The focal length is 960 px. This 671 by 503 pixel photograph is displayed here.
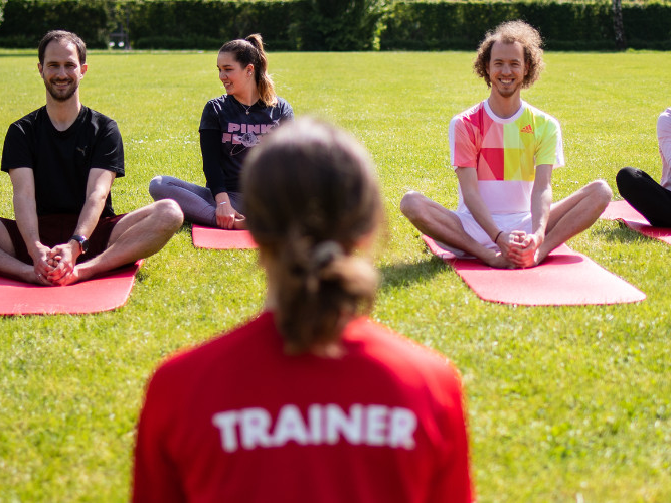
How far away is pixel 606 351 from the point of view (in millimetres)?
4228

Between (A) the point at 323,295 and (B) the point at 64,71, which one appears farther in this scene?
(B) the point at 64,71

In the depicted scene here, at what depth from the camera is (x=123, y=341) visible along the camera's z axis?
14.9ft

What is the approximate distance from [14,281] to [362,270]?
4.67 meters

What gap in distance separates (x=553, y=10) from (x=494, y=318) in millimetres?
44873

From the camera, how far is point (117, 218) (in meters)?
6.18

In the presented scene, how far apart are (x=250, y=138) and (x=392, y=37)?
39.9 meters

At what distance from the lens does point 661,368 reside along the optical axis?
4.01 meters

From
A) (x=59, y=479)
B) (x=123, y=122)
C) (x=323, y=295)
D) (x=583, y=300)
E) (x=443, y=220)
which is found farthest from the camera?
(x=123, y=122)

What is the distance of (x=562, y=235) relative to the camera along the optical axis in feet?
20.1

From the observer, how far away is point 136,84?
21.9 metres

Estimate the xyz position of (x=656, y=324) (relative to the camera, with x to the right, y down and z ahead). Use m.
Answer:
(1.57, 0.36, 4.56)

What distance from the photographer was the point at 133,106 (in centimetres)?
1699

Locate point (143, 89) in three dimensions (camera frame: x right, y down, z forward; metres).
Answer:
(-3.98, -3.39, 20.43)

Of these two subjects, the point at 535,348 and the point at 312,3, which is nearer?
the point at 535,348

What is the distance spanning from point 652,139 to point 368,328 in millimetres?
11248

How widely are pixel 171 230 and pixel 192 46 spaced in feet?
135

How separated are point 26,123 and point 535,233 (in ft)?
10.4

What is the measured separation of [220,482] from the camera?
5.44 ft

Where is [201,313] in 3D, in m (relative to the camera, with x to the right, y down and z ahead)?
(-0.68, 0.32, 4.99)

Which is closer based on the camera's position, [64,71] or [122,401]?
[122,401]

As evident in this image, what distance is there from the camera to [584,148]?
37.2 feet

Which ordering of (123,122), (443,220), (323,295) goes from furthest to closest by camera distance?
1. (123,122)
2. (443,220)
3. (323,295)
